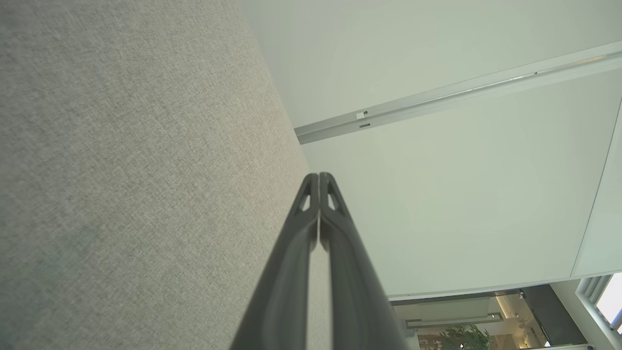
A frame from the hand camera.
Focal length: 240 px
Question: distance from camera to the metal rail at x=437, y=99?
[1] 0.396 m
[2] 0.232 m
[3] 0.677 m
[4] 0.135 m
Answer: [3] 0.677 m

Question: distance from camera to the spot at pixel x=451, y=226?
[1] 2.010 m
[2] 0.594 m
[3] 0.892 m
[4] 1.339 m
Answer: [3] 0.892 m

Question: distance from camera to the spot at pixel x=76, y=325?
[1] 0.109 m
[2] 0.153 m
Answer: [1] 0.109 m

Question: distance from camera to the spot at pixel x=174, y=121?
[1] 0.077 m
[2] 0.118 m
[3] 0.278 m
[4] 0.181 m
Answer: [4] 0.181 m

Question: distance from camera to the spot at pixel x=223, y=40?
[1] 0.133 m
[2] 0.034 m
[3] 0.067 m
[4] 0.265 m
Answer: [4] 0.265 m

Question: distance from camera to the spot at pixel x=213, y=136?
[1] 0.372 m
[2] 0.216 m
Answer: [2] 0.216 m

